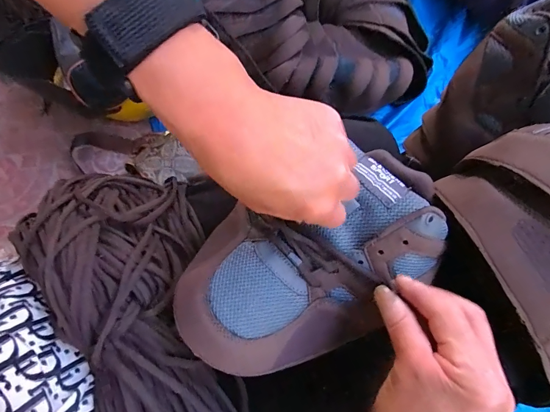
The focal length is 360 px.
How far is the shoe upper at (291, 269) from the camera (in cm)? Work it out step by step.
Edge pixels: (185, 342), (437, 207)
True size ≈ 20.5 cm
Size in the image = sqrt((437 - 185)^2 + (342 - 207)^2) = 286 px
Depth = focal length * true size / size in the image = 360 * 20.5 / 286 = 25.8 cm
